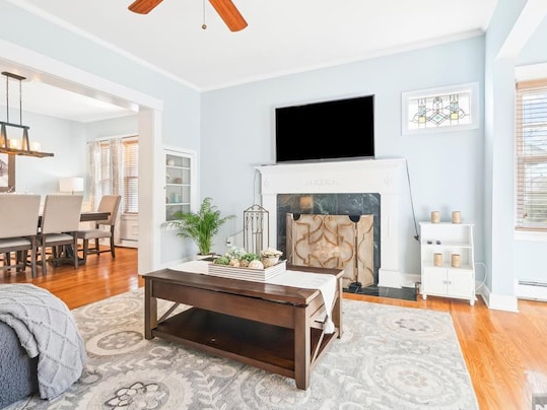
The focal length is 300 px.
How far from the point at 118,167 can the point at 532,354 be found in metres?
6.89

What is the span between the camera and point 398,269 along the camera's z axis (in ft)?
11.5

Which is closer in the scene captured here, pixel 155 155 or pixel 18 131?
pixel 155 155

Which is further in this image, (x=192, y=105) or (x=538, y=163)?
(x=192, y=105)

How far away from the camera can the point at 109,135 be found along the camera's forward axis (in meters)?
6.58

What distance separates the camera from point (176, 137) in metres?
4.49

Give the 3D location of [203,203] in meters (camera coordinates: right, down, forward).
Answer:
(-1.09, -0.02, 4.72)

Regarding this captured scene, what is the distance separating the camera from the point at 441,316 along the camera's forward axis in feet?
8.71

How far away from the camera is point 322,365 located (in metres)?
1.84

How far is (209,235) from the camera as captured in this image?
4401mm

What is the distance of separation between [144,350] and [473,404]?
6.34ft

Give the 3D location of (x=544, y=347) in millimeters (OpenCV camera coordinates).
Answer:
(1879, 990, 2099)

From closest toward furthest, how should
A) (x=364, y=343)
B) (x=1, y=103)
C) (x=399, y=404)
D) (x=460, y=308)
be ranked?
(x=399, y=404) < (x=364, y=343) < (x=460, y=308) < (x=1, y=103)

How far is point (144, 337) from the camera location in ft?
7.22

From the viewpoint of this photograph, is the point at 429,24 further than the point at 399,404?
Yes

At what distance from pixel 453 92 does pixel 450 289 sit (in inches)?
83.2

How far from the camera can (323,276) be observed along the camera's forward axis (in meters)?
2.07

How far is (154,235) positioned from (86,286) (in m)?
0.98

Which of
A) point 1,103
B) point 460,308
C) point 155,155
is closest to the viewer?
point 460,308

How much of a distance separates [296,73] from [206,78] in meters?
1.36

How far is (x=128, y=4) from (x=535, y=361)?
419 cm

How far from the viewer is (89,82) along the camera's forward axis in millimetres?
3256

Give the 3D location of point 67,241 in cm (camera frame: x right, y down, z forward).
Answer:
(-299, 52, 437)
